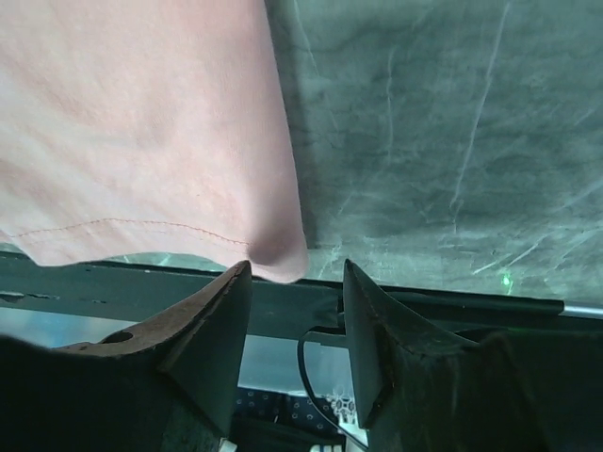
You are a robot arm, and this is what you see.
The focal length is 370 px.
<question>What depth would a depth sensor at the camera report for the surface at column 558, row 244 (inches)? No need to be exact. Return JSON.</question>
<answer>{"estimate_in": 6}</answer>
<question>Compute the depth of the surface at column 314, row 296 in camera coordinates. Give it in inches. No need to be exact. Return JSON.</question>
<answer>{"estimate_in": 9}</answer>
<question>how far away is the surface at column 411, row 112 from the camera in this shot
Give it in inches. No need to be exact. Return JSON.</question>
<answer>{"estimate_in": 4}</answer>
